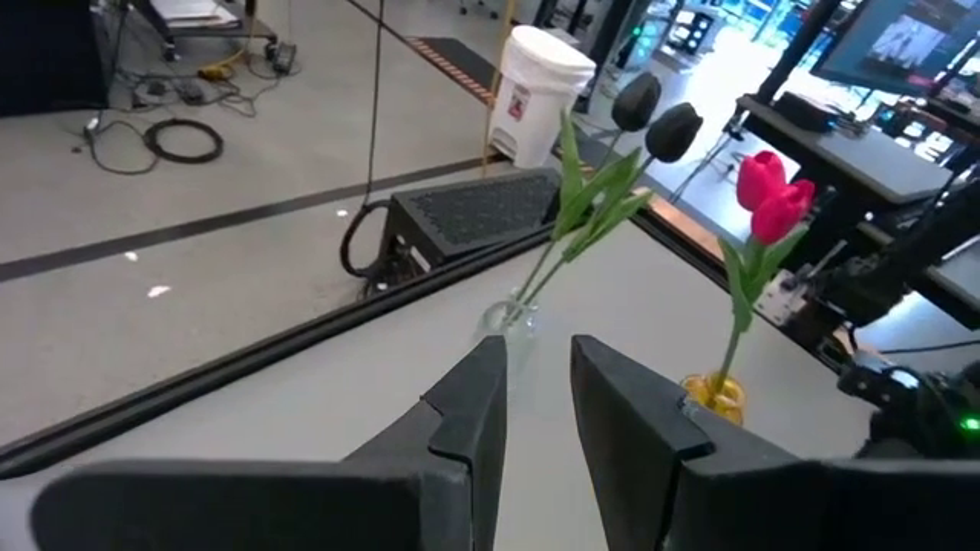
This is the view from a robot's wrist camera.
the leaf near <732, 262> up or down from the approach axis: down
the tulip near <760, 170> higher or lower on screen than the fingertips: higher
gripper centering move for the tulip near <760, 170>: right by 185 millimeters and up by 8 millimeters
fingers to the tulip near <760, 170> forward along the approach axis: 274 millimeters
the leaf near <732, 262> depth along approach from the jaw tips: 280 millimeters
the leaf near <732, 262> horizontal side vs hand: right
